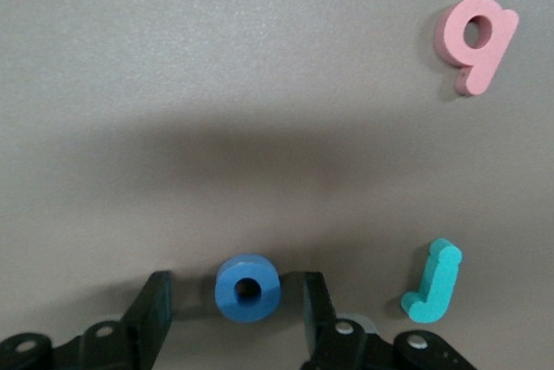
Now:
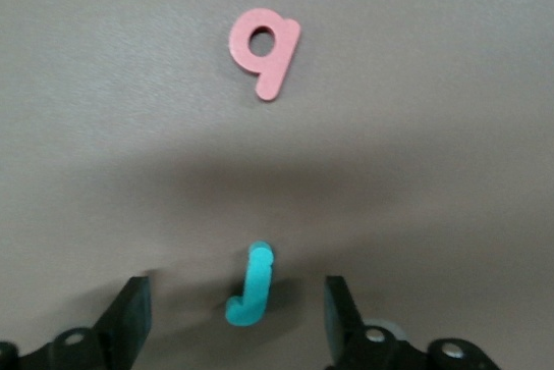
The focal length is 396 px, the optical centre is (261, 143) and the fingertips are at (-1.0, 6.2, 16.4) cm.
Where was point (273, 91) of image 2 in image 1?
[483, 86]
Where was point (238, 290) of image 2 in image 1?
[414, 287]
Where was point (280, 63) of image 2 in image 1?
[493, 57]
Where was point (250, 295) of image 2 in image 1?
[435, 292]
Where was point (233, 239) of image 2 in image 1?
[414, 235]
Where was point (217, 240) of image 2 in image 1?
[399, 235]
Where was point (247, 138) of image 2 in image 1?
[442, 133]
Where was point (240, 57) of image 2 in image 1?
[453, 47]
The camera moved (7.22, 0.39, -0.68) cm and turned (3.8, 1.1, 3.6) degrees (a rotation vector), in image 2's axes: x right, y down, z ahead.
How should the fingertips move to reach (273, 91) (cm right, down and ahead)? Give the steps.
Same point in image 1: (483, 86)
Lens distortion: small
Corrected for the turn = (483, 86) rotated by (-3.8, -1.1, -3.6) degrees = (468, 100)
Parallax in x = 468 - 273 = 195 px
Pixels from centre = 468 - 261 = 207 px
Depth = (focal length × move right - pixels from centre × move ahead) / parallax = (396 × 7.22 - 207 × (-0.68)) / 195 = (2859.12 - (-140.76)) / 195 = 2999.88 / 195 = 15.4 cm
Right of the camera = (x - centre x) × depth / focal length = (273 - 261) × 15.4 / 396 = 0.5 cm
Down from the camera = (y - centre y) × depth / focal length = (91 - 143) × 15.4 / 396 = -2.0 cm
Offset = (right, down, depth) - fingertips = (0.5, -2.0, 15.4) - (-1.0, 6.2, 16.4) = (1.5, -8.2, -1.0) cm
Between the fingers? no
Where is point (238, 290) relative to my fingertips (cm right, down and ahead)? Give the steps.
Same point in image 1: (414, 287)
Lens distortion: small
Corrected for the turn = (414, 287) rotated by (-3.8, -1.1, -3.6) degrees = (419, 306)
Parallax in x = 419 - 238 = 181 px
Pixels from centre = 419 - 261 = 158 px
Depth = (focal length × move right - pixels from centre × move ahead) / parallax = (396 × 7.22 - 158 × (-0.68)) / 181 = (2859.12 - (-107.44)) / 181 = 2966.56 / 181 = 16.4 cm
Right of the camera = (x - centre x) × depth / focal length = (238 - 261) × 16.4 / 396 = -1.0 cm
Down from the camera = (y - centre y) × depth / focal length = (290 - 143) × 16.4 / 396 = 6.1 cm
Offset = (right, down, depth) - fingertips = (-1.0, 6.1, 16.4) - (-1.0, 6.2, 16.4) = (0.0, -0.1, 0.0) cm
Between the fingers? yes
